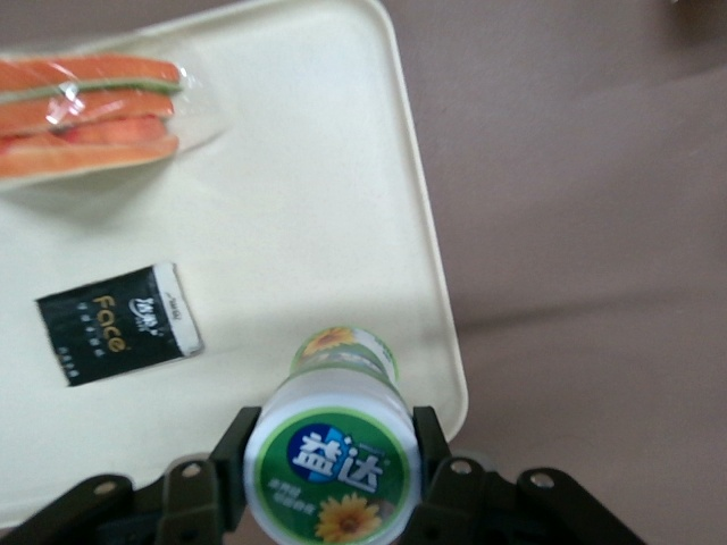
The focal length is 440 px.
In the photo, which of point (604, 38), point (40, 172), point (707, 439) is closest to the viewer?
point (40, 172)

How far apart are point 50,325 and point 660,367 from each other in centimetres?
34.7

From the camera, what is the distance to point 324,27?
0.781 feet

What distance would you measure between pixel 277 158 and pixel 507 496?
0.207 meters

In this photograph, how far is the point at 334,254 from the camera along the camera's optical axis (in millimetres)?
254

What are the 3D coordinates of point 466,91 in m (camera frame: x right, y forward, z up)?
(0.054, 0.241, 0.101)

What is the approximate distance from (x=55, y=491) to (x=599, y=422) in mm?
350

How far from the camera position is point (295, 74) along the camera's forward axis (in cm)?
24.2

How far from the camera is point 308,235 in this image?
254 mm

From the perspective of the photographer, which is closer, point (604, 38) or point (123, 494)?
point (123, 494)

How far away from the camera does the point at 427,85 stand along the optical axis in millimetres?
242

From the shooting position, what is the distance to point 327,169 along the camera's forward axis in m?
0.248

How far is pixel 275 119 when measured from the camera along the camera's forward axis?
0.246 m

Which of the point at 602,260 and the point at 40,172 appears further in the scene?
the point at 602,260

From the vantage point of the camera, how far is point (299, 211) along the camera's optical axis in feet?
0.828

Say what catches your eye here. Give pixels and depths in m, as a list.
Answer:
- tray (341, 183): 0.249 m
- green gum (336, 455): 0.127 m

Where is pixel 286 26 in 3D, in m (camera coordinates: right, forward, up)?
(-0.045, 0.239, 0.136)

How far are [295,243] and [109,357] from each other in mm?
120
